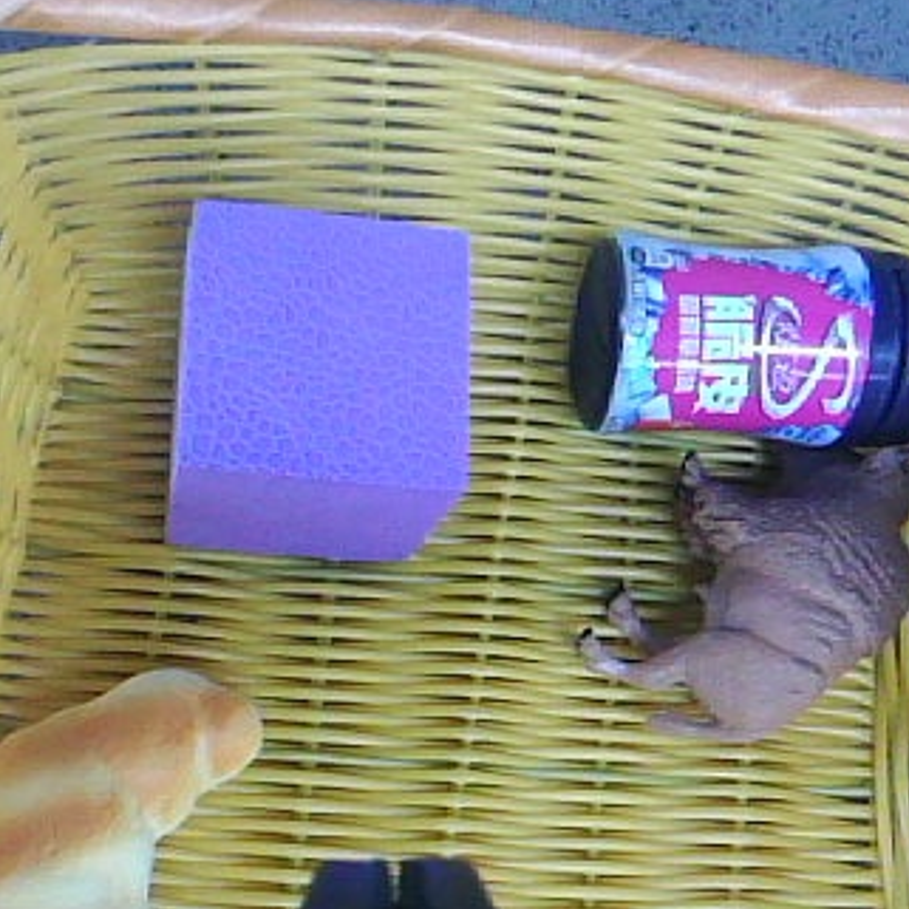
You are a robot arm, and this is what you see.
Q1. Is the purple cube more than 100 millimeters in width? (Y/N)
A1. N

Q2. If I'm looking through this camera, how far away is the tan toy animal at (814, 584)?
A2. roughly 322 millimeters

